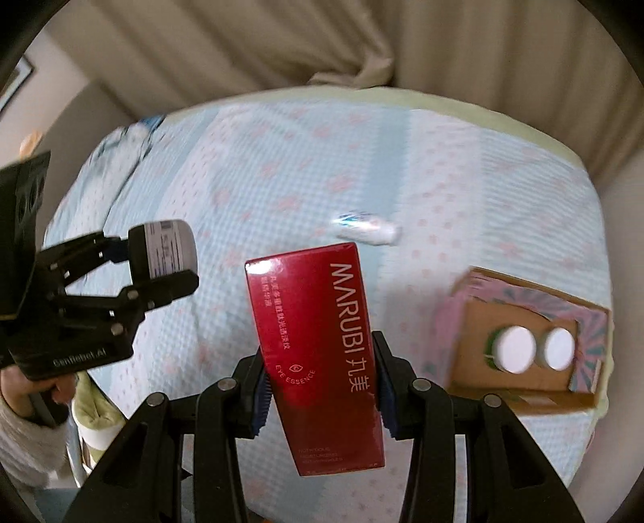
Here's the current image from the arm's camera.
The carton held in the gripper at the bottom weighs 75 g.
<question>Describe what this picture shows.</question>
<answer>A black gripper holds a red box above a patterned pale blue cloth, with a small white tube and an open cardboard box lying on the cloth and another black gripper holding a container on the left.</answer>
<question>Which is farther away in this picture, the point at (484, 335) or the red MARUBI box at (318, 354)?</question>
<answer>point at (484, 335)</answer>
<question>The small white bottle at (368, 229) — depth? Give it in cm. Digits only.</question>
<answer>39.5</answer>
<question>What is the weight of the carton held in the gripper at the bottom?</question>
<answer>The carton weighs 75 g.</answer>
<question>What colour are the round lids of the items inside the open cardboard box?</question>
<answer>The round lids are white.</answer>
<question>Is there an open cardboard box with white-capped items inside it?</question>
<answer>Yes, on the right.</answer>
